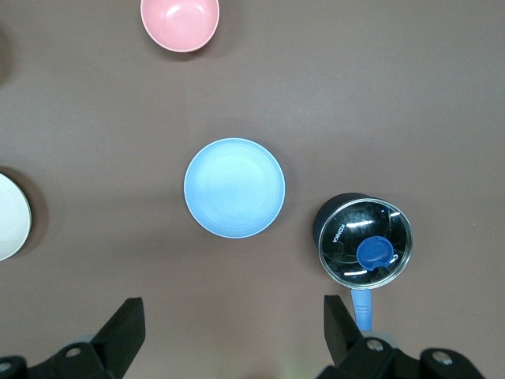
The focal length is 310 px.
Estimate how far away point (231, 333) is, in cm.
67.3
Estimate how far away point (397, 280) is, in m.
0.655
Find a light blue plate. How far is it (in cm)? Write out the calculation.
Pixel: (233, 181)
Endpoints: (184, 188), (284, 188)
Size in the image = 284 - 184 = 100 px
Physical size: about 19.9 cm
Distance = focal length * physical size / size in the image = 310 * 19.9 / 100 = 61.7 cm
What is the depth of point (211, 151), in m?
0.601
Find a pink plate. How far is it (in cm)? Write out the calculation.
Pixel: (181, 25)
Endpoints: (144, 26), (216, 26)
Size in the image = 216 - 144 = 72 px
Physical size: about 13.0 cm
Distance = focal length * physical size / size in the image = 310 * 13.0 / 72 = 56.0 cm
